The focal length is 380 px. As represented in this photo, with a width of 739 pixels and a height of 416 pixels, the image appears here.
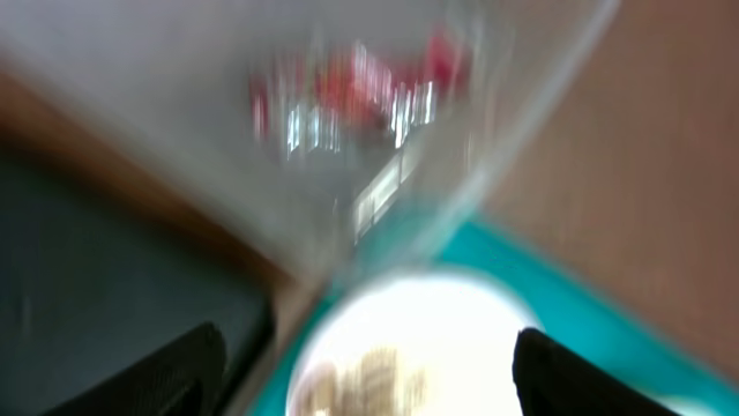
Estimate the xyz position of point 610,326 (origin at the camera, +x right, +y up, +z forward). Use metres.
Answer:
(0.182, -0.089, 0.281)

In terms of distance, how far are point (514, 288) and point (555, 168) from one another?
0.091 metres

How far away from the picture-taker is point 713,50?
278 mm

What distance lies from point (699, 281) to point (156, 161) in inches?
16.15

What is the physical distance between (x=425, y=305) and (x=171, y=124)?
0.199 m

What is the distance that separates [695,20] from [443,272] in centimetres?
26.2

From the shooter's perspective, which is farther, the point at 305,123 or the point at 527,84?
the point at 527,84

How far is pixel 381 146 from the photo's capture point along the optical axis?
245mm

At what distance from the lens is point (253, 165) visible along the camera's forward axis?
0.769 ft

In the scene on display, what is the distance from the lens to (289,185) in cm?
23.9

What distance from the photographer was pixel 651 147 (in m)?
0.278

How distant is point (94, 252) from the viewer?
0.224 meters

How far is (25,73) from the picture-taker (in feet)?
0.696

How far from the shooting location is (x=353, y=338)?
0.819 ft

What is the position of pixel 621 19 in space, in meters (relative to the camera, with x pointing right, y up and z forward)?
(0.179, 0.135, 0.264)

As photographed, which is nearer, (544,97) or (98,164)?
(98,164)

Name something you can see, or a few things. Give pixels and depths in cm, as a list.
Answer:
- red-and-silver wrapper (351, 98): 23.9 cm

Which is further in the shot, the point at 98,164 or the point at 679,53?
the point at 679,53
